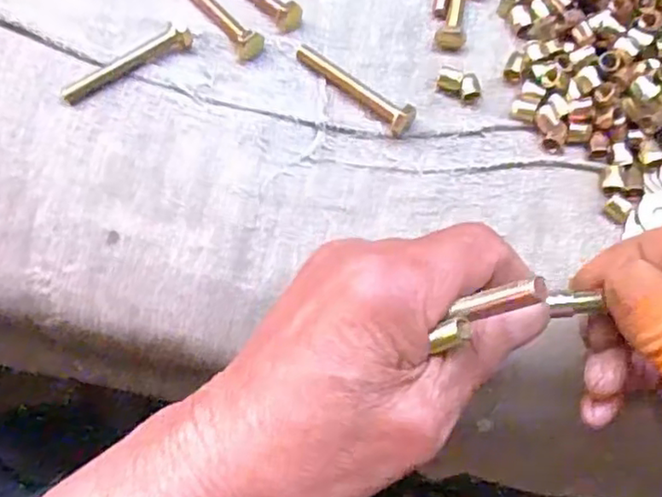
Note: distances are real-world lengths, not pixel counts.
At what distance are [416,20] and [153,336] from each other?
0.197m

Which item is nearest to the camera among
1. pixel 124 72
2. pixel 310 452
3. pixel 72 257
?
pixel 310 452

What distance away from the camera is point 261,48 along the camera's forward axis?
31.2 centimetres

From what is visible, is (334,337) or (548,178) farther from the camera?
(548,178)

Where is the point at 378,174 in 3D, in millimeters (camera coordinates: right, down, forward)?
(21, -33, 294)

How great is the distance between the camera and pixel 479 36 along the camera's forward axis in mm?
320

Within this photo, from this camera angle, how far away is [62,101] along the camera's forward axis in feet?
0.970

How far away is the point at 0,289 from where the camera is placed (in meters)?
0.281

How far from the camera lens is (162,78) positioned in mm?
305

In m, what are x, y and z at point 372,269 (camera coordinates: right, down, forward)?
(0.012, 0.006, 0.189)

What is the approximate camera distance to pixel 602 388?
230 millimetres

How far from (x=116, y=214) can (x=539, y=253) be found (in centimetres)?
18.2

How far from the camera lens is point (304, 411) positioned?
0.184m

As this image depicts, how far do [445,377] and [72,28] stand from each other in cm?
24.3

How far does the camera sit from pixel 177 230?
27.8cm

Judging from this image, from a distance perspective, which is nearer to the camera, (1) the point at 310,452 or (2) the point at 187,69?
(1) the point at 310,452

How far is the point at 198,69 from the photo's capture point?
30.7cm

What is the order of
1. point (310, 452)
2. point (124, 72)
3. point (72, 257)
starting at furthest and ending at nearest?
point (124, 72) > point (72, 257) > point (310, 452)

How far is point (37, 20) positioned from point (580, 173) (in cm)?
26.4

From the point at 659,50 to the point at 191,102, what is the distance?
219mm

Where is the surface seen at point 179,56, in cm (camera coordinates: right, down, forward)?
(-7.2, -9.1, 30.9)

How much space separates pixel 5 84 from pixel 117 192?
0.076 metres

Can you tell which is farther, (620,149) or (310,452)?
(620,149)
